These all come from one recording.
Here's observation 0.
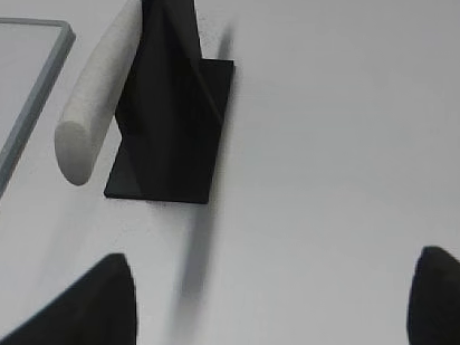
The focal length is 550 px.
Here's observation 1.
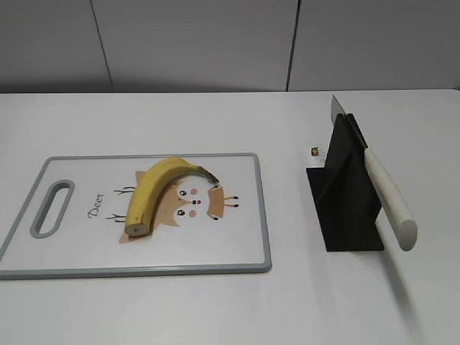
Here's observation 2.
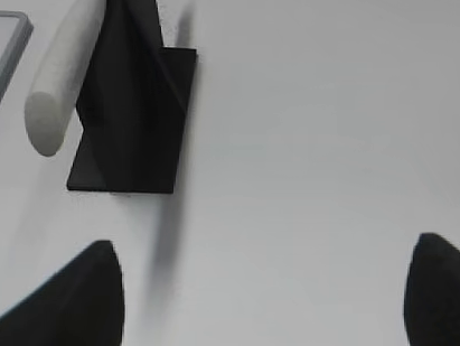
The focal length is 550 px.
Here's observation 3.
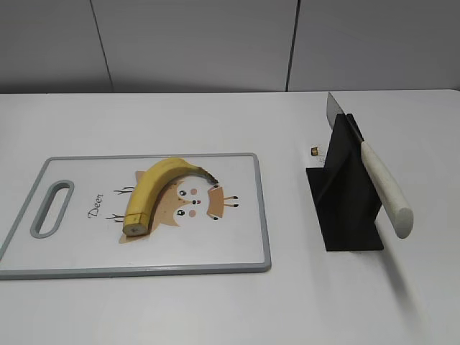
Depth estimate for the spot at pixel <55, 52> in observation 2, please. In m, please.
0.293 m, roughly.
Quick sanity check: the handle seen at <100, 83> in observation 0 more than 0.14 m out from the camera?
Yep.
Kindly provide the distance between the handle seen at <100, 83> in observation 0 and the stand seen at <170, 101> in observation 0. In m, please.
It's about 0.118 m.
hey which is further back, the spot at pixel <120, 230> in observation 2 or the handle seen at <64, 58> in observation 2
The spot at pixel <120, 230> in observation 2 is more distant.
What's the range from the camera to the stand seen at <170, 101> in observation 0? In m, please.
Its depth is about 0.403 m.
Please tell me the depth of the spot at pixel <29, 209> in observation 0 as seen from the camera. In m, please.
About 0.426 m.
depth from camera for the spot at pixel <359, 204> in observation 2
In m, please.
Its depth is about 0.404 m.
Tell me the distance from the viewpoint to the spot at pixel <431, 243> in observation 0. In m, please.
Approximately 0.383 m.
